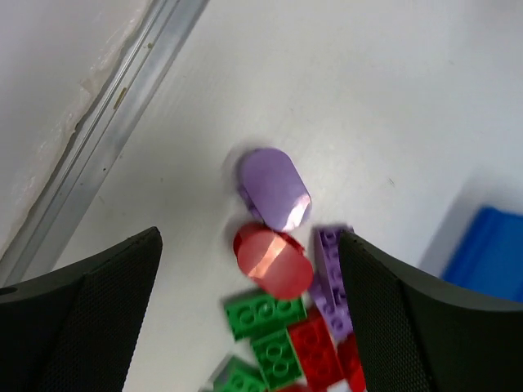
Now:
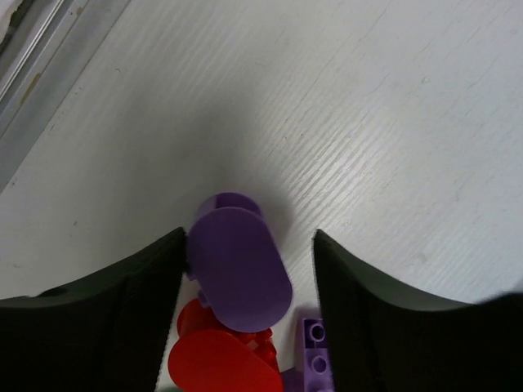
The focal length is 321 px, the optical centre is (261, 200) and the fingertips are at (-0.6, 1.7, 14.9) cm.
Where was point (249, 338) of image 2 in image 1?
[286, 238]
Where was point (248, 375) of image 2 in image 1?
[289, 262]
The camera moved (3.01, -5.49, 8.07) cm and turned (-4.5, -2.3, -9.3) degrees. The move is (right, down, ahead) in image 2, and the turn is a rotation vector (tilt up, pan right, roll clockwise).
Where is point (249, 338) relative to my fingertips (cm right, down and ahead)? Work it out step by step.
Same point in image 1: (286, 238)
Lens distortion: small
Without the rotation = (286, 238) rotated by (4.5, 2.3, 9.3) degrees = (294, 217)
Parallax in y = 217 - 338 = -121 px
Pixels from centre = 217 - 200 = 17 px
Depth = (focal length * move down - pixels from centre * move ahead) / parallax = (321 * (-5.49) - 17 * 8.07) / (-121) = (-1762.29 - 137.19) / (-121) = -1899.48 / (-121) = 15.7 cm
Right of the camera = (x - centre x) * depth / focal length = (249 - 261) * 15.7 / 321 = -0.6 cm
Down from the camera = (y - centre y) * depth / focal length = (338 - 200) * 15.7 / 321 = 6.7 cm
From the fingertips = (right, down, depth) - fingertips = (-0.6, 6.7, 15.7) - (-0.6, 1.7, 14.9) = (0.0, 5.0, 0.8) cm
Would closing now pinch that exact spot? no
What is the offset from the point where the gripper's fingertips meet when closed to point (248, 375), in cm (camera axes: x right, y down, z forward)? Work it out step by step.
Same point in image 1: (289, 262)
Lens distortion: small
Without the rotation = (289, 262) rotated by (4.5, 2.3, 9.3) degrees = (293, 241)
Parallax in y = 241 - 375 = -134 px
Pixels from centre = 241 - 200 = 41 px
Depth = (focal length * move down - pixels from centre * move ahead) / parallax = (321 * (-5.49) - 41 * 8.07) / (-134) = (-1762.29 - 330.87) / (-134) = -2093.16 / (-134) = 15.6 cm
Right of the camera = (x - centre x) * depth / focal length = (248 - 261) * 15.6 / 321 = -0.6 cm
Down from the camera = (y - centre y) * depth / focal length = (375 - 200) * 15.6 / 321 = 8.5 cm
From the fingertips = (right, down, depth) - fingertips = (-0.6, 8.5, 15.6) - (-0.6, 1.7, 14.9) = (0.0, 6.8, 0.7) cm
Would closing now pinch that exact spot? no
